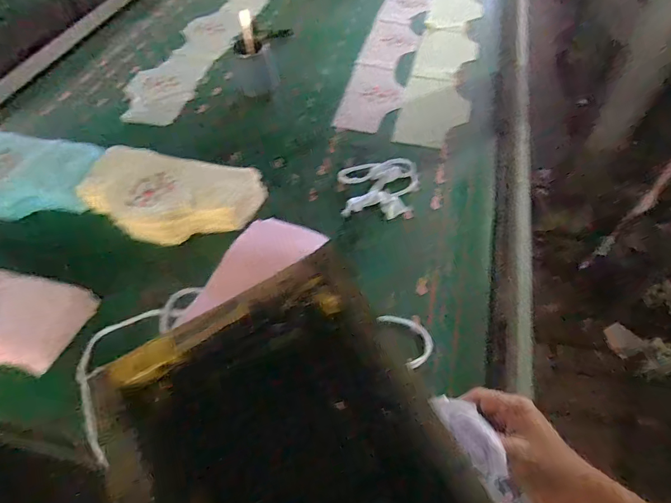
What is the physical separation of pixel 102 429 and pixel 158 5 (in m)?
1.540

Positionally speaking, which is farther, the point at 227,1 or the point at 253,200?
the point at 227,1

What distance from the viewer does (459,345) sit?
24.78 inches

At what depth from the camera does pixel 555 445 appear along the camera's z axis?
37.7 cm

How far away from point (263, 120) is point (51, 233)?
21.14 inches

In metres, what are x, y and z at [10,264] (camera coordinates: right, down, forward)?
(-0.545, 0.021, 0.725)

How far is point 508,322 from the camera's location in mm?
641

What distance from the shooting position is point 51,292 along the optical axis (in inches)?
28.05

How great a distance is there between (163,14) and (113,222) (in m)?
0.975

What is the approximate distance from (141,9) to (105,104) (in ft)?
1.954

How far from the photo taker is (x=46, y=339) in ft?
2.204

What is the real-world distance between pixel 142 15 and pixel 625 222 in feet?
6.126

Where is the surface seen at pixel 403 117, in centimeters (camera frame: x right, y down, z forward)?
(17.6, -33.8, 99.1)

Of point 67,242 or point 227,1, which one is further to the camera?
point 227,1

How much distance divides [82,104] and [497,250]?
1084mm

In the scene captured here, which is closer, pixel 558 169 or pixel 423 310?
pixel 423 310

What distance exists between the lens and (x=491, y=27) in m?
1.298

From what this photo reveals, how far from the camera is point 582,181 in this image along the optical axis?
1.719 metres

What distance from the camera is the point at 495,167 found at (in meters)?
0.885

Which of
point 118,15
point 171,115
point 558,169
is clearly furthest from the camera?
point 558,169

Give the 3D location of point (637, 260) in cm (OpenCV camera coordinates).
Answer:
(119.3, 3.4, 148.1)

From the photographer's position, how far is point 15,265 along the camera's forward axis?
2.377 ft

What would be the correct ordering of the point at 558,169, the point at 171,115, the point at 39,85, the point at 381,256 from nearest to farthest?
the point at 381,256 < the point at 171,115 < the point at 39,85 < the point at 558,169
